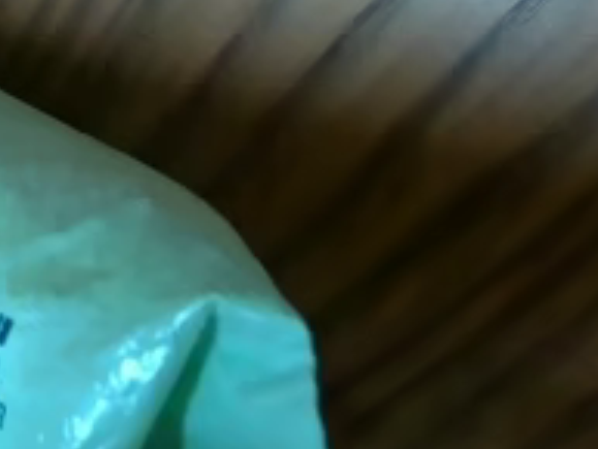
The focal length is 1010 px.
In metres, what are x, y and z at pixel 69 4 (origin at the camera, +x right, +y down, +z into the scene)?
(-0.029, -0.028, 0.124)

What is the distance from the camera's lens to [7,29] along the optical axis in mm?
128

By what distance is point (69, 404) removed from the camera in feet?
0.228

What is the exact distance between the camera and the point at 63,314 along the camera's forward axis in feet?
0.235

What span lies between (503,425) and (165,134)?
0.161 feet

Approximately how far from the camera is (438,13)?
109 millimetres

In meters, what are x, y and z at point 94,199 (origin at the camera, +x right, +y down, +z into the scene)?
(-0.017, -0.002, 0.081)

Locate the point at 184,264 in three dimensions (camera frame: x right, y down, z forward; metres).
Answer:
(-0.009, 0.003, 0.077)

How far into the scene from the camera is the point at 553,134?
0.109 m

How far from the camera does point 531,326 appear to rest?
11.6cm

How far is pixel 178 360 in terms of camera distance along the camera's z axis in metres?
0.073

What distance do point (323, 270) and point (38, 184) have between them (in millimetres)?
47

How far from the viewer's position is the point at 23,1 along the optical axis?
0.126m

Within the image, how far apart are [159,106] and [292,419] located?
5.4 centimetres

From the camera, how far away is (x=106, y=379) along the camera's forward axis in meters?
0.070

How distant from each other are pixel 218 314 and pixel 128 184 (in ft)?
0.054
